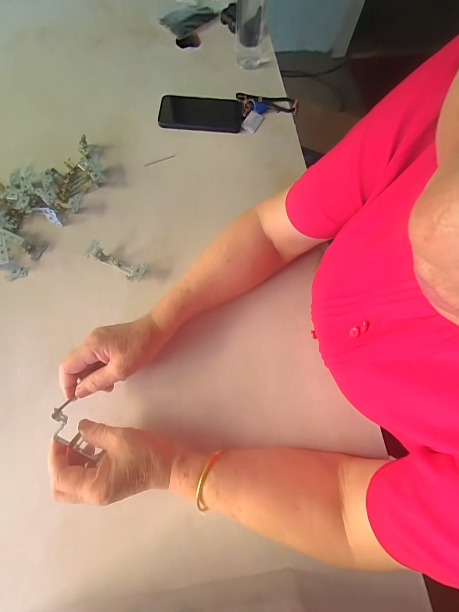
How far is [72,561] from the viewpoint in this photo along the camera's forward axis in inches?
12.78

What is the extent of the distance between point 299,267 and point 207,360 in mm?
214

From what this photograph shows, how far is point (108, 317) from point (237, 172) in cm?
36.2

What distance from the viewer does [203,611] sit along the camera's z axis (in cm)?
28.2

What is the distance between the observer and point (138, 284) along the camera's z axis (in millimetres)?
417

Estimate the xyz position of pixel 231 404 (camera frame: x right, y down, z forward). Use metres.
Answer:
(0.003, 0.144, 0.375)

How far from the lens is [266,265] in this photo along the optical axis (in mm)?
399

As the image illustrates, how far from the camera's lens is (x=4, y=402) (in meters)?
0.38

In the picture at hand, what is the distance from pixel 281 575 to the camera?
0.31 m

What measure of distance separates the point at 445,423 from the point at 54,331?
500 mm

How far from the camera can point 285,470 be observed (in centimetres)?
30.5

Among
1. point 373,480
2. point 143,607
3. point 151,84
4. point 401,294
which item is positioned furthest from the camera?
point 151,84

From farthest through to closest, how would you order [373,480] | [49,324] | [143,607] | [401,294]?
[49,324] → [143,607] → [373,480] → [401,294]

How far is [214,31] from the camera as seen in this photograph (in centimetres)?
61.8

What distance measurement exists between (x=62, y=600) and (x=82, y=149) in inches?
26.90

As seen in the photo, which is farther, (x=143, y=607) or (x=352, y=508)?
(x=143, y=607)

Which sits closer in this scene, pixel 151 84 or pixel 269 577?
pixel 269 577

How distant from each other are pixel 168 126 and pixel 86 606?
75.5 cm

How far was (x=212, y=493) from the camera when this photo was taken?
0.29m

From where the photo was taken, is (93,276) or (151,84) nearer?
(93,276)

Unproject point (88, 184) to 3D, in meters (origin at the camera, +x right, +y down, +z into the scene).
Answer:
(-0.258, -0.222, 0.468)

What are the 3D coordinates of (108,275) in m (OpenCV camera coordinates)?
(-0.203, -0.051, 0.427)

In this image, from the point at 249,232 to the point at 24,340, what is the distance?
390mm
